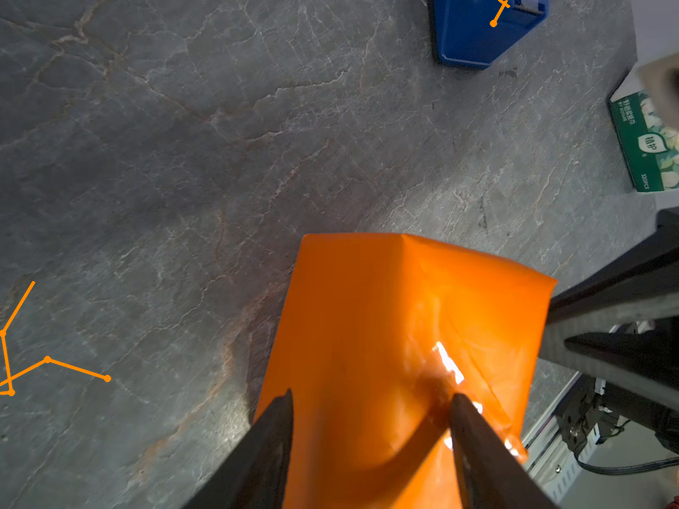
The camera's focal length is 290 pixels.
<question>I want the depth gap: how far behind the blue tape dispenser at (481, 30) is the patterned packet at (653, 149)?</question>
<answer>12.6cm</answer>
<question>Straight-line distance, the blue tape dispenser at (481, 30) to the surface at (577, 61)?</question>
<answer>21.1cm</answer>
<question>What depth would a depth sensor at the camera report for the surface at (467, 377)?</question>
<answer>9.3cm</answer>
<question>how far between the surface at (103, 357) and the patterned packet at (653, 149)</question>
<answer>57.6cm</answer>
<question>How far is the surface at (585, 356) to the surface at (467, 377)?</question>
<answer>7.0cm</answer>
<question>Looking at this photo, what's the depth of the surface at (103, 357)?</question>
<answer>17.4cm</answer>
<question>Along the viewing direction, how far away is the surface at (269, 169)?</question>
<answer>19.6cm</answer>
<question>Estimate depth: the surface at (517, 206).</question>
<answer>28.6cm</answer>
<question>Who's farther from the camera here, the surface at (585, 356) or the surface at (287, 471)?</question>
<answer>The surface at (585, 356)</answer>
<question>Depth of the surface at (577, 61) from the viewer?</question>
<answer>30.5cm</answer>
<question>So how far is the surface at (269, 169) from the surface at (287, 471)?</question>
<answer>16.3cm</answer>
